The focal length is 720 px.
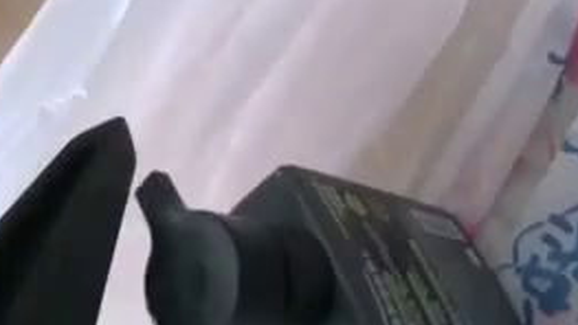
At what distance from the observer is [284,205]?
18.2 centimetres

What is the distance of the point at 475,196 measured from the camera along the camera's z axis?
0.798ft

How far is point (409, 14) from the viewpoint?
26.2 centimetres

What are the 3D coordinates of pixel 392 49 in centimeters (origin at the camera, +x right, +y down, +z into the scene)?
(3.9, -4.2, 26.4)

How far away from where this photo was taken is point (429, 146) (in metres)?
0.256

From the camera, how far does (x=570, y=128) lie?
22.9 cm

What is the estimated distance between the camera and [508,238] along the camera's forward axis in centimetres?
23.6

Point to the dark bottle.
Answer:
(343, 299)

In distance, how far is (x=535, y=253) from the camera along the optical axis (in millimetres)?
229

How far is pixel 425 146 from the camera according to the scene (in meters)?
0.257

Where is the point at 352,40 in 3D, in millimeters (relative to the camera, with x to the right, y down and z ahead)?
(24, -45, 267)
